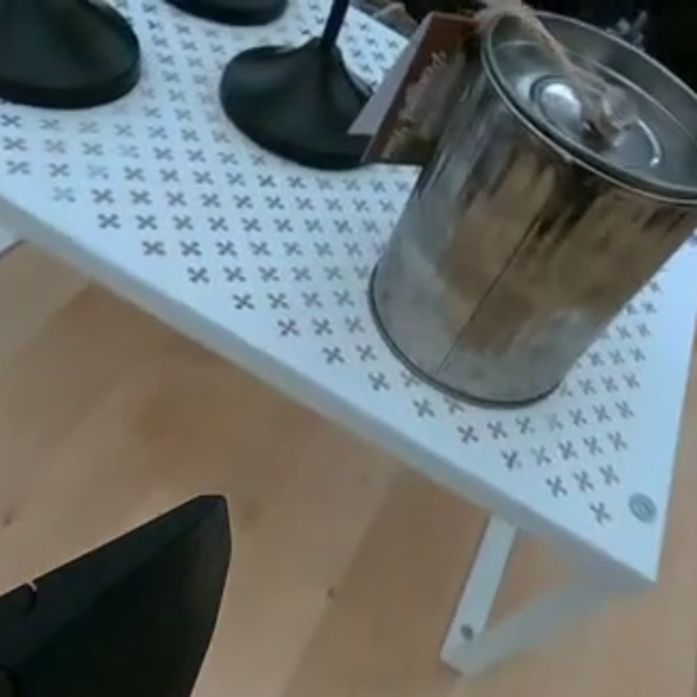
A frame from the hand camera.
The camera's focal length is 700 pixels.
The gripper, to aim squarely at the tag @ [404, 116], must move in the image up.
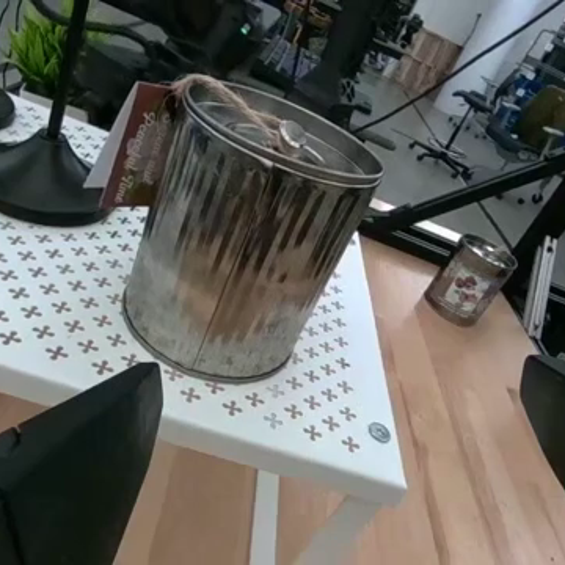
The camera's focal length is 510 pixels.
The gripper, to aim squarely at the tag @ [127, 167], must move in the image up.
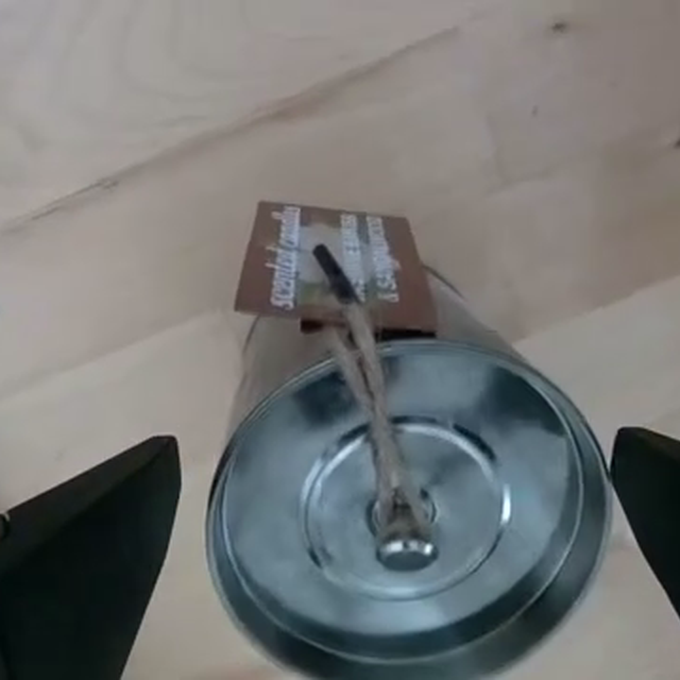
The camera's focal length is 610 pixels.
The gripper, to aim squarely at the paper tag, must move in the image up.
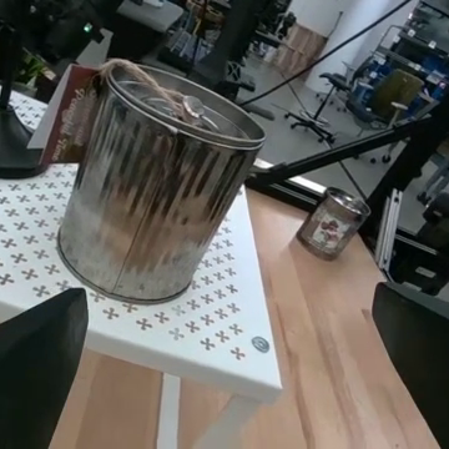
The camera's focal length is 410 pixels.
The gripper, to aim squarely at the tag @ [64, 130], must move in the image up.
